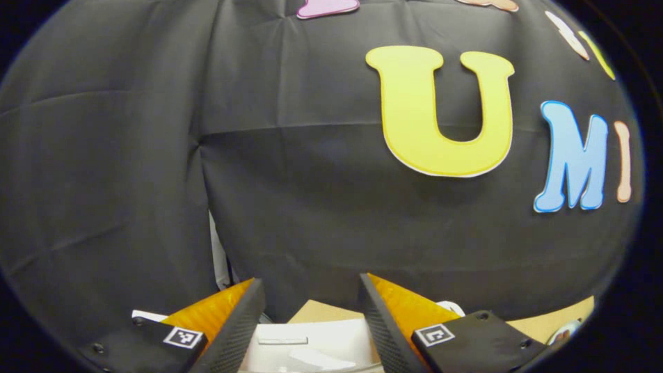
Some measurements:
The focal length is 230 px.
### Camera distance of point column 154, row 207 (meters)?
0.482 m

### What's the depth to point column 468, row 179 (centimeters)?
45.0 cm

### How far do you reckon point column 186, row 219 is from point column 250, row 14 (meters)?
0.837 m

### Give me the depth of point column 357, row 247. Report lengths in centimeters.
56.5 cm

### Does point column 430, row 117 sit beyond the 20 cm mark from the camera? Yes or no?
yes

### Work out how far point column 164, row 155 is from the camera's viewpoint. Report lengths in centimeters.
50.3 cm

